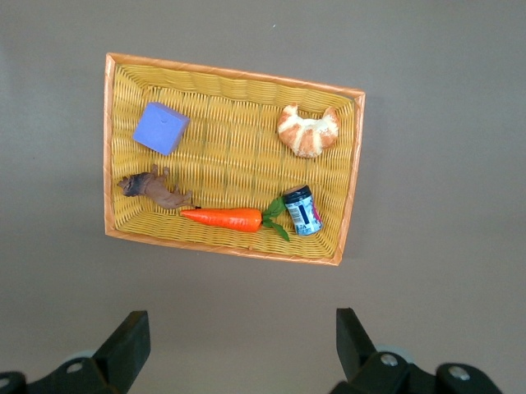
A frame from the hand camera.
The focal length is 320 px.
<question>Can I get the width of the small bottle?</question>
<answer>0.043 m</answer>
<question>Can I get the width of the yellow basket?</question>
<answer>0.396 m</answer>
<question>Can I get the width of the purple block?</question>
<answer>0.065 m</answer>
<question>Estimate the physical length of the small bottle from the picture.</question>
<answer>0.084 m</answer>
